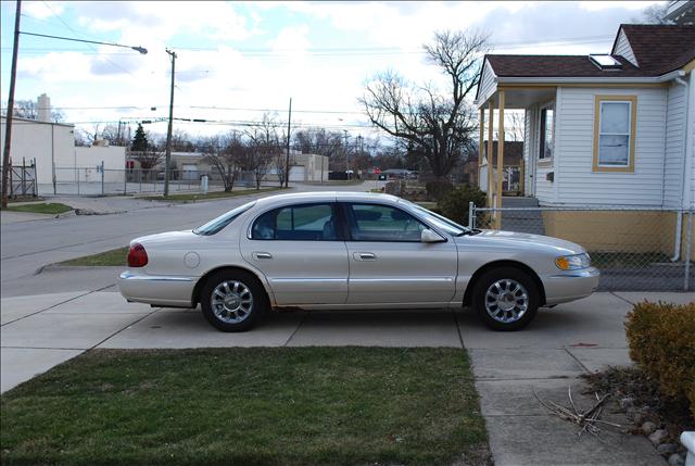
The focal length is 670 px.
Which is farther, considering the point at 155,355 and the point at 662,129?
the point at 662,129

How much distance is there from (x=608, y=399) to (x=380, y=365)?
1.93 metres

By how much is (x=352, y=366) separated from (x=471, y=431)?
1729 mm

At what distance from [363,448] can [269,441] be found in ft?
2.08

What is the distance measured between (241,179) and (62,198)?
33.5 metres

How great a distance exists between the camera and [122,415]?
4934 millimetres

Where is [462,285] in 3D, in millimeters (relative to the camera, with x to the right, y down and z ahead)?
(1241, 564, 7215)

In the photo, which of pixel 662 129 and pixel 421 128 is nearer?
pixel 662 129

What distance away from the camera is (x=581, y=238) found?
530 inches

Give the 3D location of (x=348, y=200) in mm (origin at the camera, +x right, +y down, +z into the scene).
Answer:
(6, -368, 7527)

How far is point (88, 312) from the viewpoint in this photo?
885 centimetres

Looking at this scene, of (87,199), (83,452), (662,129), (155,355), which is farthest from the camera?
(87,199)

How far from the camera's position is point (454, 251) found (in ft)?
23.6

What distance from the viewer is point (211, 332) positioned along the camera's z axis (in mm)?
7473

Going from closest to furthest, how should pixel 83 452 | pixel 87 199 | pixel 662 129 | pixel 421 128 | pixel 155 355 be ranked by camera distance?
1. pixel 83 452
2. pixel 155 355
3. pixel 662 129
4. pixel 87 199
5. pixel 421 128

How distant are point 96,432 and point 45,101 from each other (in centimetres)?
6861

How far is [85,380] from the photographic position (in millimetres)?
5855

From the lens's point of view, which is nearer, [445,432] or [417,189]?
[445,432]

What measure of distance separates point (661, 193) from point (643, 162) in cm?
74

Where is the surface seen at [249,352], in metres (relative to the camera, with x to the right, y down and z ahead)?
(-0.96, 1.17, 6.50)

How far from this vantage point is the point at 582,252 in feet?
24.8

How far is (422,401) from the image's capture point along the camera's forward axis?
5.02 metres

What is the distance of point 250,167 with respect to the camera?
66.4m
